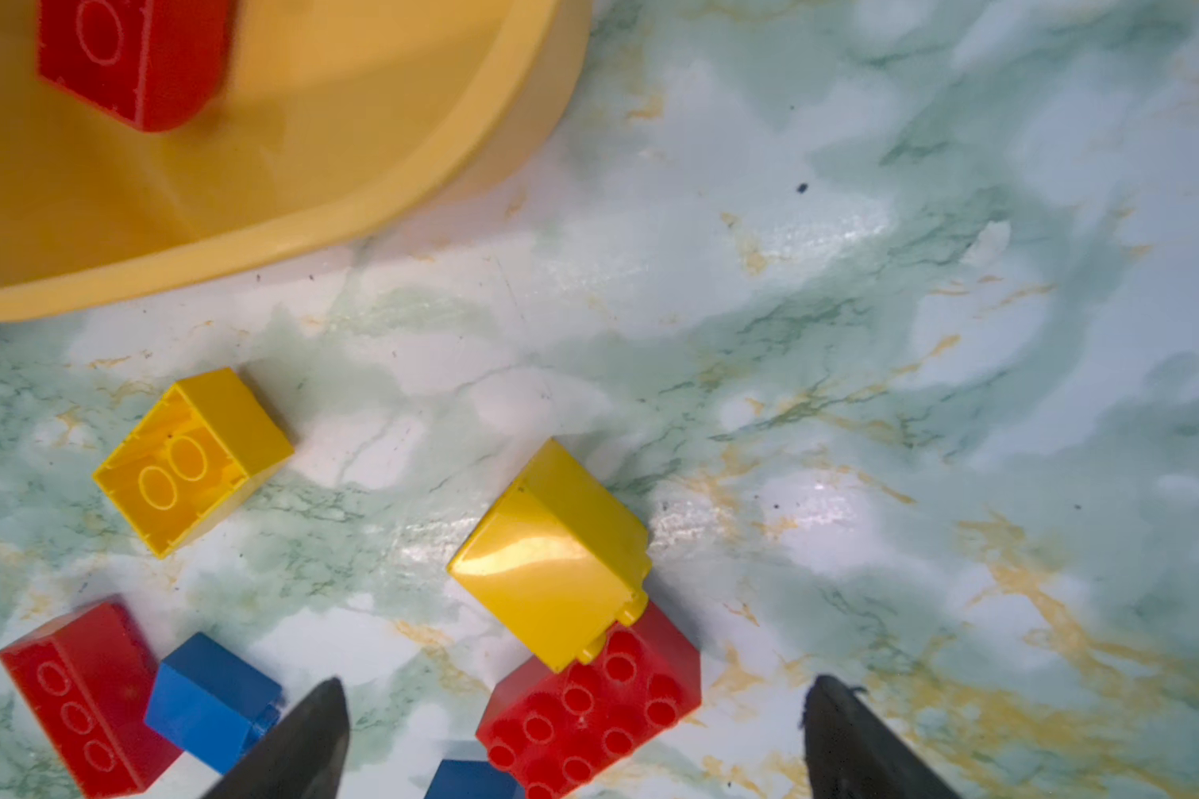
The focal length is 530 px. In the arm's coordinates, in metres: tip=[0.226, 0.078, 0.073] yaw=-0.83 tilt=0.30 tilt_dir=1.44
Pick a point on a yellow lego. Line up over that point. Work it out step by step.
Yellow lego: pixel (553, 555)
Spot straight below the gripper: (592, 596)
Gap right in the image ≈ -0.010 m
Gap up in the image ≈ 0.009 m
Image right, in the arm's axes = (cos(yaw), sin(yaw)) = (cos(-0.83), sin(-0.83)) = (0.675, -0.738)
Image up, in the arm's axes = (-sin(yaw), cos(yaw)) = (0.738, 0.675)
Move = gap right × image right + gap up × image up = -0.010 × (0.675, -0.738) + 0.009 × (0.738, 0.675) = (0.000, 0.013) m
Target = tip + move = (0.226, 0.078) + (0.000, 0.013) = (0.226, 0.091) m
Distance to move = √(0.000² + 0.013²) = 0.013 m
Already lined up (within 0.02 m)? 0.013 < 0.02, so yes
